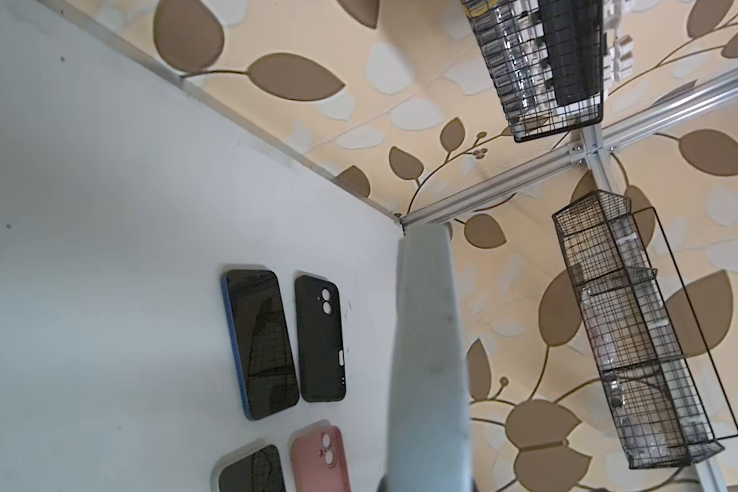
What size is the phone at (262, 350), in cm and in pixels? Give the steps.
True size: about 14.5 cm
Edges: (248, 270), (273, 412)
Size in the image = sqrt((273 - 248)^2 + (412 - 270)^2) = 144 px
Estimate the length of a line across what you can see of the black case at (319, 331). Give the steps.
True size: about 15.1 cm
Edges: (317, 277), (323, 401)
Size in the image = sqrt((323 - 317)^2 + (401 - 277)^2) = 124 px
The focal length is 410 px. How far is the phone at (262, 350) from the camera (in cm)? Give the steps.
Depth = focal length * true size / size in the image = 410 * 14.5 / 144 = 41.3 cm
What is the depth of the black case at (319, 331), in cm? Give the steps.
Depth = focal length * true size / size in the image = 410 * 15.1 / 124 = 49.9 cm
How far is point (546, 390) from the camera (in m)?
0.74
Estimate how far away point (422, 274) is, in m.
0.08
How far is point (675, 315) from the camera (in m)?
0.66
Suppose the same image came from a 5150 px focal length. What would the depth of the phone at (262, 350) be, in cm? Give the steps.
Depth = focal length * true size / size in the image = 5150 * 14.5 / 144 = 518.6 cm
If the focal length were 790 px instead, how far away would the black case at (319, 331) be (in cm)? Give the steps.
Depth = focal length * true size / size in the image = 790 * 15.1 / 124 = 96.2 cm
